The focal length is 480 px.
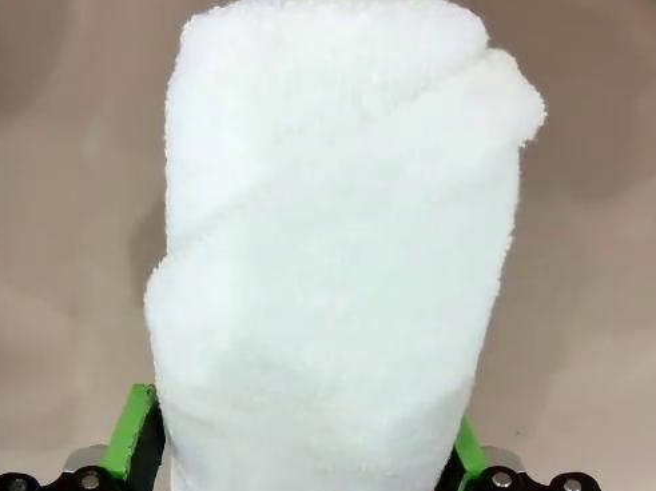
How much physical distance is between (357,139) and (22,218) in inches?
5.33

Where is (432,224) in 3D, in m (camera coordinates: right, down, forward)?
(0.017, -0.003, 0.077)

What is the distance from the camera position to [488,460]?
0.333ft

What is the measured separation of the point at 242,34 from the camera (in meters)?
0.072

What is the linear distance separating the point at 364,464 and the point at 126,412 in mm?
60

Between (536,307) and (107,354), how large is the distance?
16.5 centimetres

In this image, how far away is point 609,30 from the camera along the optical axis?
0.133 meters

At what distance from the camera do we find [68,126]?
137mm

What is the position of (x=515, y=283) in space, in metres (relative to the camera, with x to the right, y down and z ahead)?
(0.068, 0.014, 0.168)

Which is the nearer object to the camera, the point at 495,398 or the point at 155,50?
the point at 155,50

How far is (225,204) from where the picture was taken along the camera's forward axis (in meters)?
0.078

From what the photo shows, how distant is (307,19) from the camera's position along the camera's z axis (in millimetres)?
70

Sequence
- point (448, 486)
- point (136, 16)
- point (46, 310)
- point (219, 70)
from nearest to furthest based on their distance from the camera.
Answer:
point (219, 70) → point (448, 486) → point (136, 16) → point (46, 310)

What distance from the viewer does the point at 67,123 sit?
5.39 inches

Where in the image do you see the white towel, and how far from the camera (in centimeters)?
(328, 271), 7.8 centimeters

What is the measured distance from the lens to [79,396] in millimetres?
179

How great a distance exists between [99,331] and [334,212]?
5.20 inches

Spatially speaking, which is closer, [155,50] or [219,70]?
[219,70]
